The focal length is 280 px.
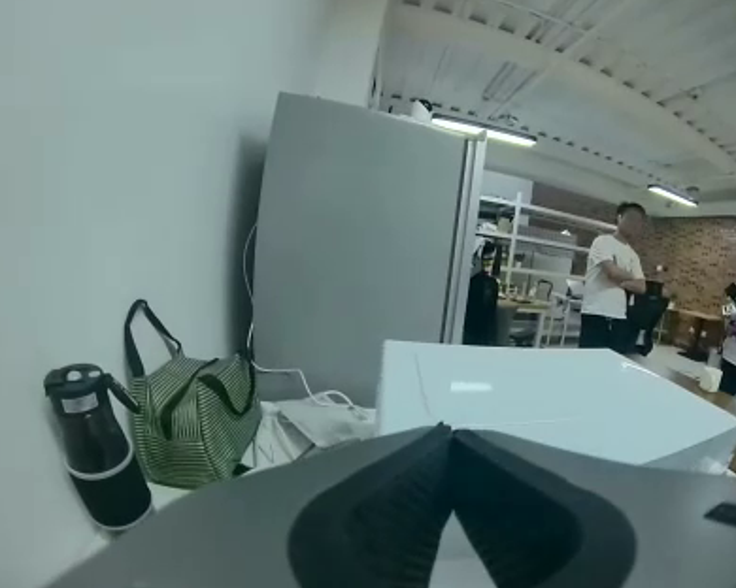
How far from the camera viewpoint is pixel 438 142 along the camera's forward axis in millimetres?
782

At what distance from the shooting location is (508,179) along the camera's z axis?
4082mm

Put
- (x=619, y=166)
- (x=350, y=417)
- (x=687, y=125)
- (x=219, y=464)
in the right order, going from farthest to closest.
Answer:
(x=619, y=166)
(x=687, y=125)
(x=350, y=417)
(x=219, y=464)

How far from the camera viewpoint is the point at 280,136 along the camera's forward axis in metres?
0.73

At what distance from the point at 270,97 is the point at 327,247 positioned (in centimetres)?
63.3

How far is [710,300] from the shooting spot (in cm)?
260.9

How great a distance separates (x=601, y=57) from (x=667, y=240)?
4.29 m

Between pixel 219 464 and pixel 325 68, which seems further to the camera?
pixel 325 68

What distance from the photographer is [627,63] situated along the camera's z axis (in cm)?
140.2

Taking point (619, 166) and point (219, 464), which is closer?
point (219, 464)

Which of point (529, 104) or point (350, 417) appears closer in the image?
point (350, 417)

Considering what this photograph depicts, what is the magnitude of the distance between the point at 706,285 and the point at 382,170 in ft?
19.57

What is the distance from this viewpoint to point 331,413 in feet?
2.25

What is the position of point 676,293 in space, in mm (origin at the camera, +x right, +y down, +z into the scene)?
(5579, 40, 3280)

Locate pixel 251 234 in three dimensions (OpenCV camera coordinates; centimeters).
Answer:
(-35.3, -17.3, 86.6)

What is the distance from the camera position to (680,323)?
128.12 inches

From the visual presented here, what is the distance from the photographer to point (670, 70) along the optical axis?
116.4cm

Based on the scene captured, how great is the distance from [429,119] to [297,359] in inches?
36.96

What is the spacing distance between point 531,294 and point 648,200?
3.96 metres

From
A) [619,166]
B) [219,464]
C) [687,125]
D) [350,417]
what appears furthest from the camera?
[619,166]

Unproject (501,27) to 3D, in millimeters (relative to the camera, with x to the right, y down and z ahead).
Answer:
(973, -2340, 1705)

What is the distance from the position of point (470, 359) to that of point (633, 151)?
16.136 feet

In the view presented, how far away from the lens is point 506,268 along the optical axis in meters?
3.79
